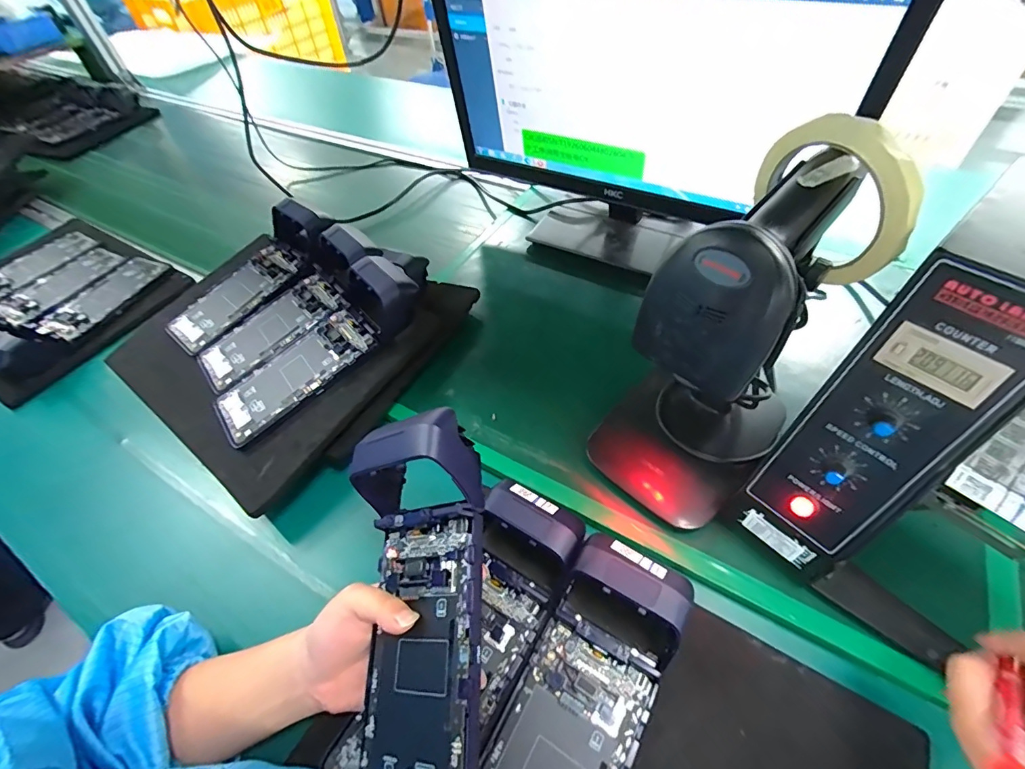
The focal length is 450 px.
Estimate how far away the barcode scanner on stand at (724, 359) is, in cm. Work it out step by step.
Opposite edges: (825, 149), (679, 529)
True span ≈ 29.1 cm
Span in the image = sqrt((825 - 679)^2 + (529 - 149)^2) = 407 px
Depth = focal length * true span / span in the image = 450 * 29.1 / 407 = 32.2 cm
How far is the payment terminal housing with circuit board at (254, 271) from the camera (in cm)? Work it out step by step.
Opposite edges: (315, 211), (186, 352)
True span ≈ 22.3 cm
Span in the image = sqrt((315 - 186)^2 + (352 - 211)^2) = 191 px
Depth = focal length * true span / span in the image = 450 * 22.3 / 191 = 52.5 cm
